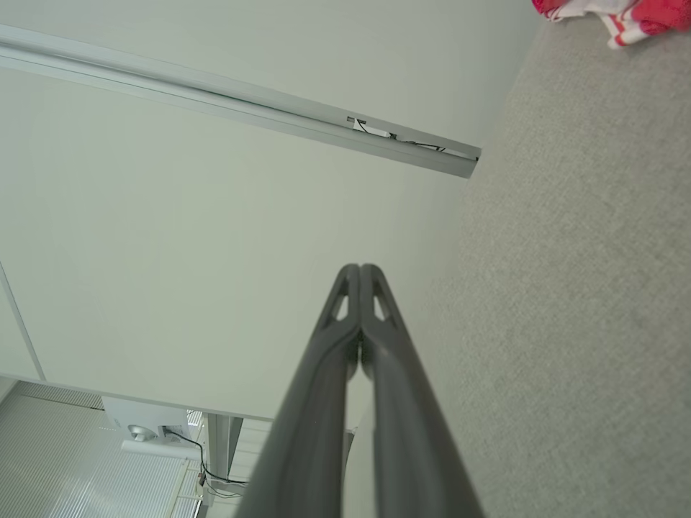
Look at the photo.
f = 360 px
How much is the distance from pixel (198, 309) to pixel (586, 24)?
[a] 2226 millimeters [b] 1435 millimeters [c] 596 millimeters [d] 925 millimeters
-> d
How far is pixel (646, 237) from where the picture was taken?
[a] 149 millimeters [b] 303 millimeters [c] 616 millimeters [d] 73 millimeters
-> a
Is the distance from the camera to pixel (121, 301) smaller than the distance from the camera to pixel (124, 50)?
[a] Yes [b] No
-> b
